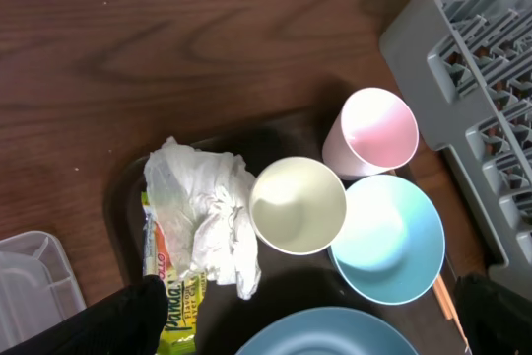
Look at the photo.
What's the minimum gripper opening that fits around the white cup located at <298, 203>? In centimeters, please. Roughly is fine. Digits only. 7
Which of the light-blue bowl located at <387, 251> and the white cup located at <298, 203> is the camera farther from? light-blue bowl
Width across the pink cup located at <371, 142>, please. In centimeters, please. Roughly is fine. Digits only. 7
